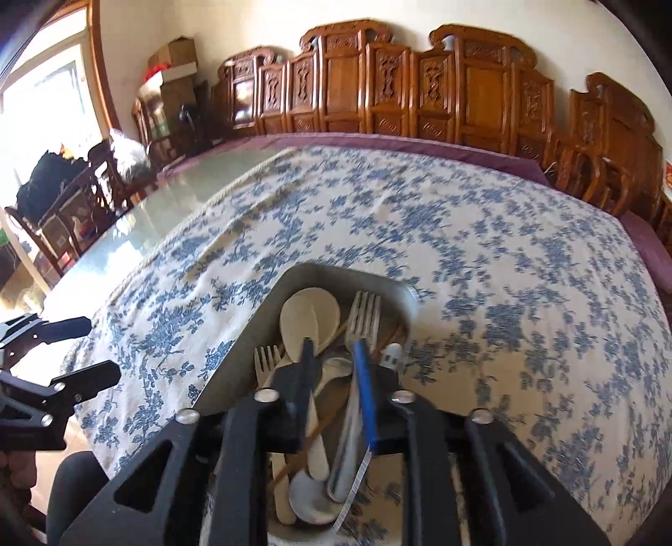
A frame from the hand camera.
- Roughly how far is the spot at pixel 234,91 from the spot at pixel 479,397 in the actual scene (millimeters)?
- Around 1970 mm, point to point.
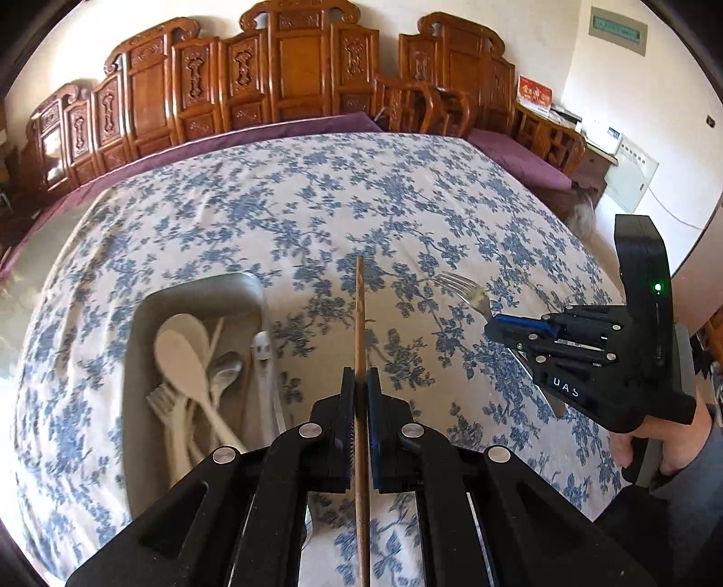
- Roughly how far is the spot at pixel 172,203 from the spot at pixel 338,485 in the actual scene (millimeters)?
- Around 493 mm, point to point.
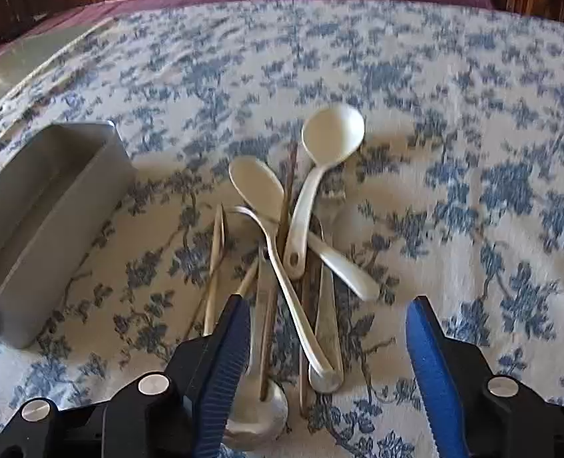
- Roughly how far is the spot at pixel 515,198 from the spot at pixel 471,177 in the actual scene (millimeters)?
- Around 41 mm, point to point.
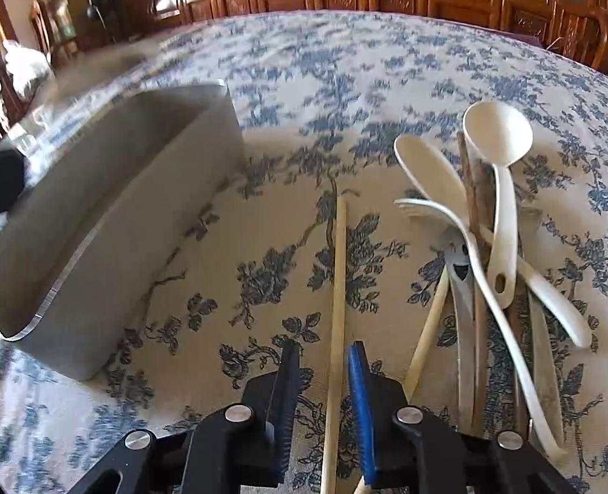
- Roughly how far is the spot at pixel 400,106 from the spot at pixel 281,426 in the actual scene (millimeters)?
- Around 265 mm, point to point.
